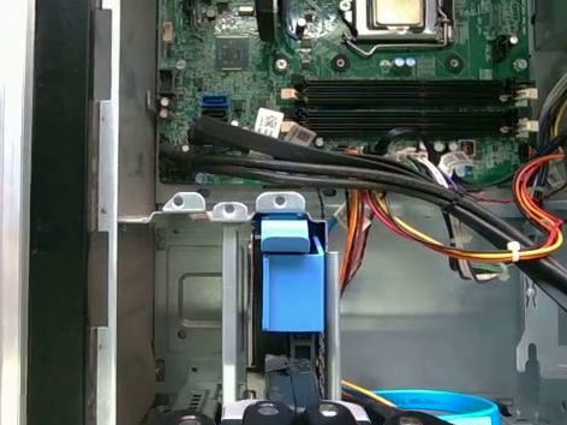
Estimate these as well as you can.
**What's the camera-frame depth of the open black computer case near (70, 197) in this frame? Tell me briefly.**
14.9 centimetres.

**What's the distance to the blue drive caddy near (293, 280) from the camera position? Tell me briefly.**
Approximately 16.7 centimetres.

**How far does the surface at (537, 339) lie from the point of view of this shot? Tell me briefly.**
Its depth is about 27.0 centimetres.

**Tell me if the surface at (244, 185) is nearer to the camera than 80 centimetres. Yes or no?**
Yes

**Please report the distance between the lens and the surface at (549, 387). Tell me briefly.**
It's about 30.4 centimetres away.

